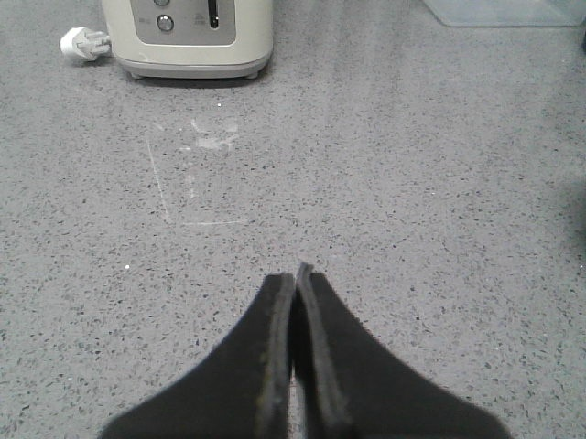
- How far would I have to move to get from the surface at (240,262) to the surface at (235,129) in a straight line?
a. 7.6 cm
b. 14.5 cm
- b
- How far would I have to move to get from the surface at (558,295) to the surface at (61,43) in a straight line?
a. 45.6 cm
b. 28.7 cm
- a
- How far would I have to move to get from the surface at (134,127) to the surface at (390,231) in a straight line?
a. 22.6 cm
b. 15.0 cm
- a
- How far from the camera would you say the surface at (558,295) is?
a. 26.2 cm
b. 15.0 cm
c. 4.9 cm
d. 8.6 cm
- a
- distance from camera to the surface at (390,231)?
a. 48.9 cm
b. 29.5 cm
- b
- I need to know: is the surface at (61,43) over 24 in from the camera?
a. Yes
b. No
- b
